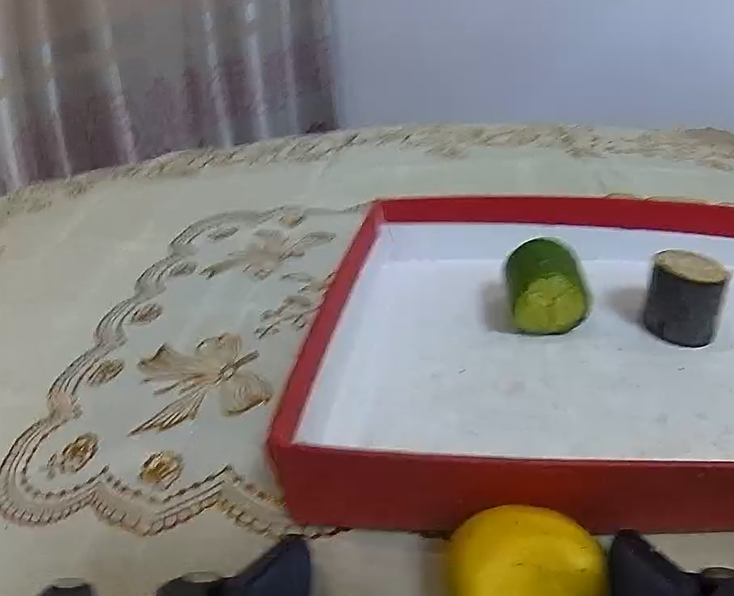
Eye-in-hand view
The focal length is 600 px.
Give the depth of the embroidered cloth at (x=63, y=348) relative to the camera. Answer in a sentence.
The camera's distance to the embroidered cloth at (x=63, y=348) comes out to 28.8 cm.

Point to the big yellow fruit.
(x=527, y=590)

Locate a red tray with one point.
(x=676, y=489)

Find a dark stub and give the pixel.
(x=684, y=300)

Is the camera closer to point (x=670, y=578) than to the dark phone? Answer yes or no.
This photo doesn't show any dark phone.

